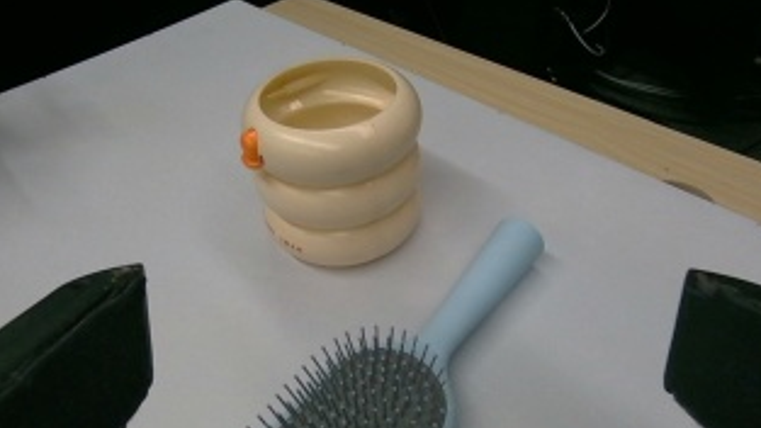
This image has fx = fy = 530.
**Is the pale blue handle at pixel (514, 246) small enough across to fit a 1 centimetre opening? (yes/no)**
no

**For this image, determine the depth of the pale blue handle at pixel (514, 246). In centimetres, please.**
30.6 centimetres

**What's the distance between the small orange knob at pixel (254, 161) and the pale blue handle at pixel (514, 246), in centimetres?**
15.5 centimetres

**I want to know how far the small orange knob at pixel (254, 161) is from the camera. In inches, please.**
11.3 inches

